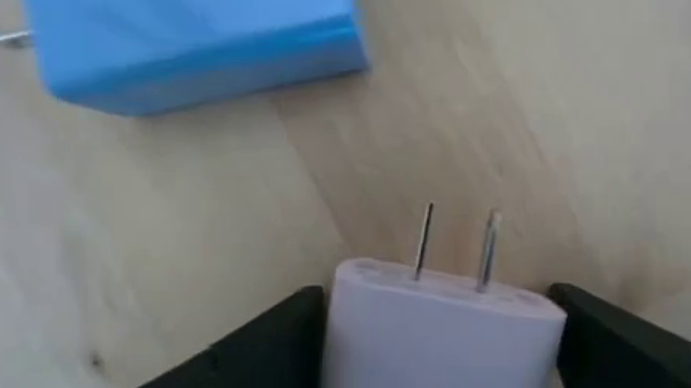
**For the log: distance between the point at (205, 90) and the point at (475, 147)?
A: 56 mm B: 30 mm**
A

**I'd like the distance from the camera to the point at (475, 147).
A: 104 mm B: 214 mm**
A

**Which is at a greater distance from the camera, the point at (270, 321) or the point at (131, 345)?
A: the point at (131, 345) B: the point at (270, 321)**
A

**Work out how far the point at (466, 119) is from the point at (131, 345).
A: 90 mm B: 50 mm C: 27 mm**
A

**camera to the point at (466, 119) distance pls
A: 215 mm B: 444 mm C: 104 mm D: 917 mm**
C

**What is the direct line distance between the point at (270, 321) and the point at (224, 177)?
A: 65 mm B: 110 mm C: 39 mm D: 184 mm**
C

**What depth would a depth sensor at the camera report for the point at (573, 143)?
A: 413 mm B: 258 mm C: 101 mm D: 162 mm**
C

